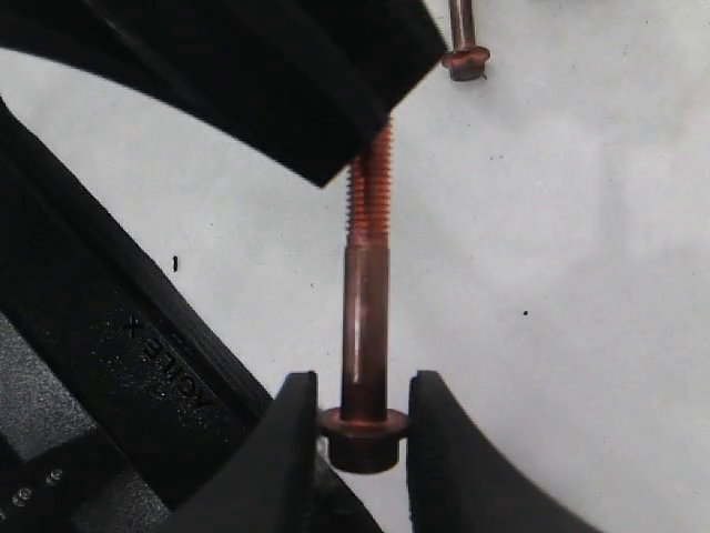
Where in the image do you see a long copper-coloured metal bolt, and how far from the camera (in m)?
(367,289), 0.101 m

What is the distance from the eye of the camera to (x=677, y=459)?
233 millimetres

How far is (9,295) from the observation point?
298 millimetres

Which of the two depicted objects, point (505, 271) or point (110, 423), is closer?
point (505, 271)

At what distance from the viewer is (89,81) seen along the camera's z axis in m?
0.284

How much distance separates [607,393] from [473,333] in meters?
0.061

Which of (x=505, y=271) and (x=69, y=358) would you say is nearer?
(x=505, y=271)

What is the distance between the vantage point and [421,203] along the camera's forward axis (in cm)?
24.7

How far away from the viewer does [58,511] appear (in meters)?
0.293

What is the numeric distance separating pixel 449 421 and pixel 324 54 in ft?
0.204

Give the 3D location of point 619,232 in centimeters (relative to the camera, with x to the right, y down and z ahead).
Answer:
(10.7, -0.5, 22.7)

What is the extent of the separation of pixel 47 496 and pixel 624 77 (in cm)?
34.6

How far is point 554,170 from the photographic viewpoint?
0.231 metres

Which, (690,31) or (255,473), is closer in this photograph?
(255,473)

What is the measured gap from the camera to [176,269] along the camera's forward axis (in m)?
0.282

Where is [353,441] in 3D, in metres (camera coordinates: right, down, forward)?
(-0.002, 0.035, 0.096)

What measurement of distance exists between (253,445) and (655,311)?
199mm

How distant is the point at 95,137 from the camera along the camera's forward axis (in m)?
0.286
